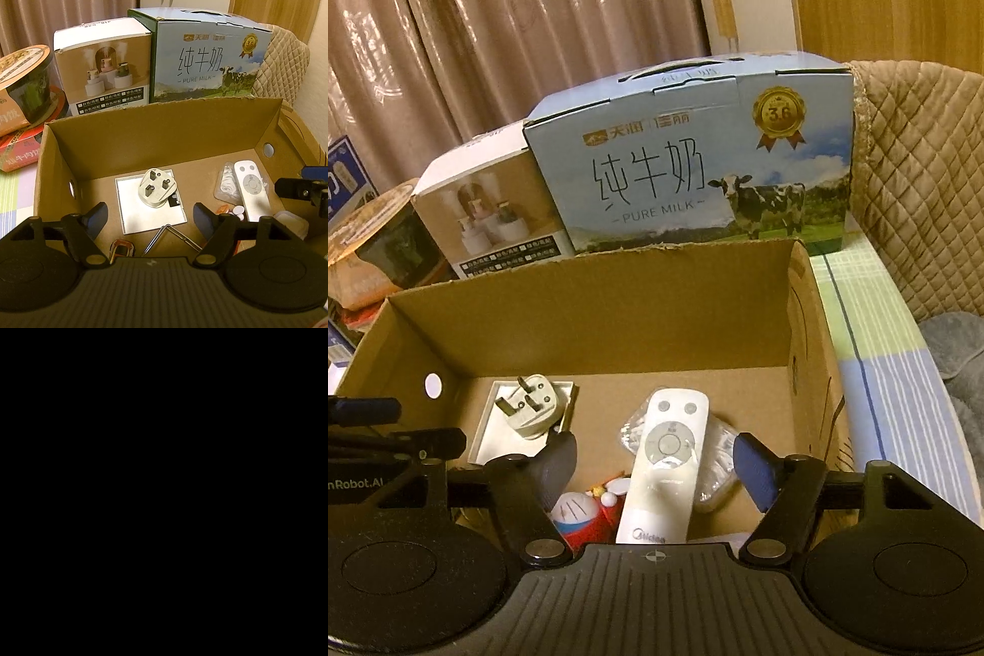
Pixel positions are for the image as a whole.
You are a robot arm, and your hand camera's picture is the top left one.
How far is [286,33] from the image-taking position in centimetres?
39.6

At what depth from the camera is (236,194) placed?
9.79 inches

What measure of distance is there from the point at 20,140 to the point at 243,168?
320 millimetres

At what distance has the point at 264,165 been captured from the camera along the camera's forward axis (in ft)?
1.050

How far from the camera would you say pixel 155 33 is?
0.204 meters

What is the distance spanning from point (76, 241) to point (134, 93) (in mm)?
253

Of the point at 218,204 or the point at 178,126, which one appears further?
the point at 218,204

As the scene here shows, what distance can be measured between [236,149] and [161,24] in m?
0.240

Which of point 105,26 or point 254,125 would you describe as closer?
point 105,26

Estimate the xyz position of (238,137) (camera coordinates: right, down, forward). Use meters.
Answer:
(0.124, -0.043, 0.292)

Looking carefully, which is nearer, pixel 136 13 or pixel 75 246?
pixel 75 246

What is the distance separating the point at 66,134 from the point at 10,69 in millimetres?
125

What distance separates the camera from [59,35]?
0.191 m

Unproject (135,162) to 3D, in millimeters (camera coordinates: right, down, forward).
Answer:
(-41, -2, 267)

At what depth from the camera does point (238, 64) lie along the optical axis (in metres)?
0.313

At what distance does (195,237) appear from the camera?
24.1cm

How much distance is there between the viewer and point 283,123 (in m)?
0.246
